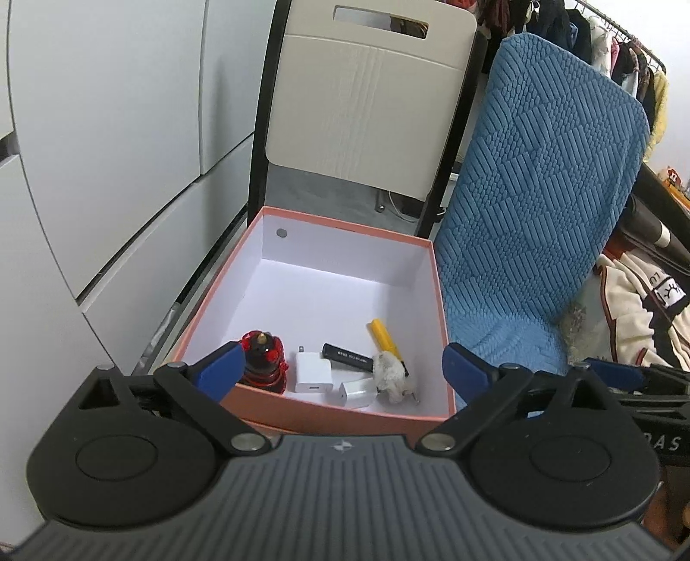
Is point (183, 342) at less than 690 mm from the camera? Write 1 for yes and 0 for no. 1
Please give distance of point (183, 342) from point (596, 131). about 733 mm
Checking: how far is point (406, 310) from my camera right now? about 601 mm
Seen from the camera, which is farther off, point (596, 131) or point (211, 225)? point (211, 225)
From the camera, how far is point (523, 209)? about 531 mm
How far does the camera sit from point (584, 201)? about 497 mm
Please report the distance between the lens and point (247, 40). about 610 mm
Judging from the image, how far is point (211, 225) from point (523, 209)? about 683 mm
